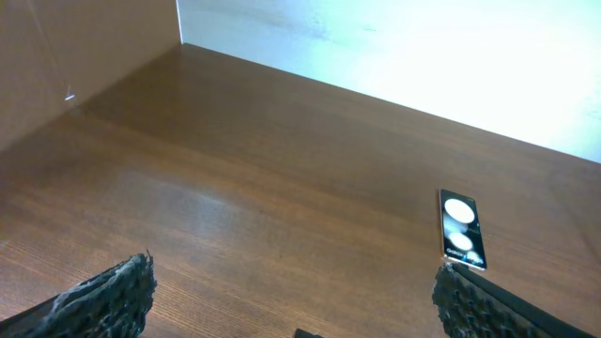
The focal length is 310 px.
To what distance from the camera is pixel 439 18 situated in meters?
0.698

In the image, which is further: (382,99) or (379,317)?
(382,99)

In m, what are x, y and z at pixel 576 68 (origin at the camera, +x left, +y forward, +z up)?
(-0.632, 0.694, 0.234)

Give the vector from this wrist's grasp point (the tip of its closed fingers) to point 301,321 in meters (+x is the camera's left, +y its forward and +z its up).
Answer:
(-0.002, 0.287, -0.158)

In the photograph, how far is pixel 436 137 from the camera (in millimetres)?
762

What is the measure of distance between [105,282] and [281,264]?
14.79 inches

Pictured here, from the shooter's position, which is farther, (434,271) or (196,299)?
(434,271)

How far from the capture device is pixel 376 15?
0.727 metres

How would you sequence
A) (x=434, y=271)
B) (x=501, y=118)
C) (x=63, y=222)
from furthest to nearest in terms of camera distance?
(x=501, y=118) > (x=434, y=271) > (x=63, y=222)

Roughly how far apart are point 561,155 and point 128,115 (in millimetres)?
1073

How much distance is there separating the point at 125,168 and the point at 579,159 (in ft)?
3.594

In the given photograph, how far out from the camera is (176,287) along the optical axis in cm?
38.4

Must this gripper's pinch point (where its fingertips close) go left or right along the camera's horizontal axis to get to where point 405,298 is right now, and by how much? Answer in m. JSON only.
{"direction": "right", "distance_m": 0.149}

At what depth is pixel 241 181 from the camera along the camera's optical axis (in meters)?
0.536

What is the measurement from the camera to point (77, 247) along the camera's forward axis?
39.8 centimetres

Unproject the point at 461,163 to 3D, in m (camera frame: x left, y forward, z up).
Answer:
(-0.371, 0.700, 0.013)

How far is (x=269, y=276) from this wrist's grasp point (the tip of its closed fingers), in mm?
345

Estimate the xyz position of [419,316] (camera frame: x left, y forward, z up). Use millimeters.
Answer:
(-162, 415, -202)

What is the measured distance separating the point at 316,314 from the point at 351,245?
0.416ft

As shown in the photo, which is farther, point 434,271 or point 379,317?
point 434,271

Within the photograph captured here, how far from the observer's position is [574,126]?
0.774 m

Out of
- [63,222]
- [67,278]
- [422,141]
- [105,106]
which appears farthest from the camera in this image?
[422,141]

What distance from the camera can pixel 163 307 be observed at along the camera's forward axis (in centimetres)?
36.5

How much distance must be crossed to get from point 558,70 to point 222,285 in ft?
2.823

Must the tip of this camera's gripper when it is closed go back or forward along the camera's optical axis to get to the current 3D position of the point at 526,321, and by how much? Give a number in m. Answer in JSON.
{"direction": "back", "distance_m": 0.033}

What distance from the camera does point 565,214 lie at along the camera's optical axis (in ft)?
2.085

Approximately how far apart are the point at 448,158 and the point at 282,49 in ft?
1.688
